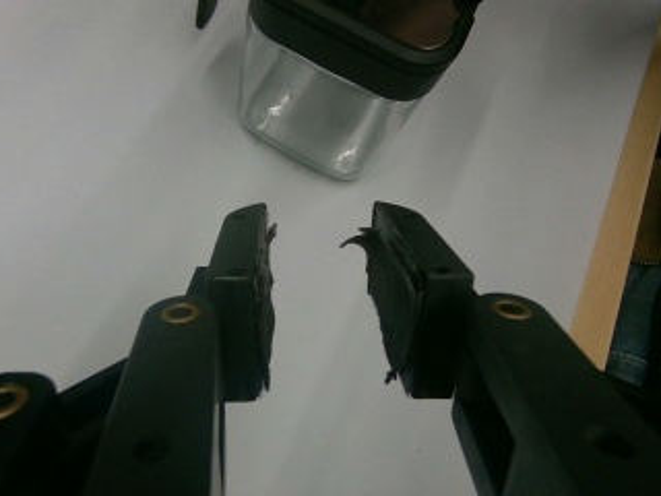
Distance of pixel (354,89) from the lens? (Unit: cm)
roughly 16.0 centimetres
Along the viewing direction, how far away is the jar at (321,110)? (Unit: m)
roughly 0.178 metres
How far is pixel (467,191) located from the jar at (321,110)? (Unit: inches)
roughly 3.8 inches
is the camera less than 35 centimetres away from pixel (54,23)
yes
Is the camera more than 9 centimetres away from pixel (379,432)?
yes
